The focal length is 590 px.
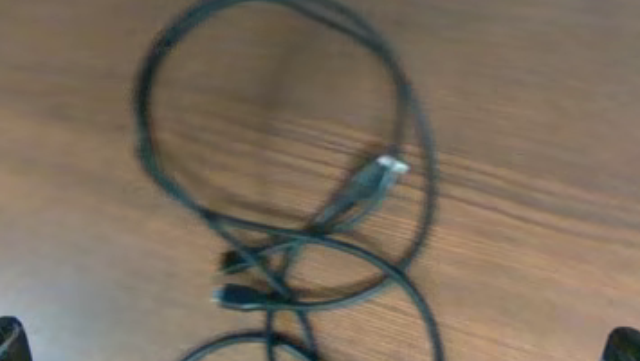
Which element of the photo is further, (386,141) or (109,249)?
(109,249)

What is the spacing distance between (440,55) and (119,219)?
260mm

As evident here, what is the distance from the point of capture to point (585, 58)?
0.368 metres

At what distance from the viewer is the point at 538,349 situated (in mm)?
333

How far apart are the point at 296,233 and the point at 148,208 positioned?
0.120 meters

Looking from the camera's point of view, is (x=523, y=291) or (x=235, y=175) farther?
(x=235, y=175)

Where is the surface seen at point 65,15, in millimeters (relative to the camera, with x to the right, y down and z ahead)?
(-225, -146, 509)

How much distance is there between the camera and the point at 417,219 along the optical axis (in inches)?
14.63

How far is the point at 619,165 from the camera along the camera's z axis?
1.133 ft

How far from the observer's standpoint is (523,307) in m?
0.341

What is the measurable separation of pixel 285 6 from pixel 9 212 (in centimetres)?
27.3

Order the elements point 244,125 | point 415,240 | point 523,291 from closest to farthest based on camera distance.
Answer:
point 523,291 < point 415,240 < point 244,125

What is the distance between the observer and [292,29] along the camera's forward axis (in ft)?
1.430

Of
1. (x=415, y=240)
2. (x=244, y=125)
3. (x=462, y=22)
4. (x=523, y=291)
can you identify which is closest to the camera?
(x=523, y=291)

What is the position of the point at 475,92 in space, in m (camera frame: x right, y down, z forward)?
(0.102, -0.058, 0.383)

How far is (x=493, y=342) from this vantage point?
341 mm

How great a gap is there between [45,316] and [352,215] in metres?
0.239

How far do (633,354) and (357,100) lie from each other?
32.8 centimetres

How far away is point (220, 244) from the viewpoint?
1.333 ft

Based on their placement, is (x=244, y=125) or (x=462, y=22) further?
(x=244, y=125)

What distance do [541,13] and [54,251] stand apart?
390 mm

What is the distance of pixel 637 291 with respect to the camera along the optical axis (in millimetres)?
326

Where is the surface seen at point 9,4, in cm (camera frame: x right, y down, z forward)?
(-28.9, -16.4, 53.3)
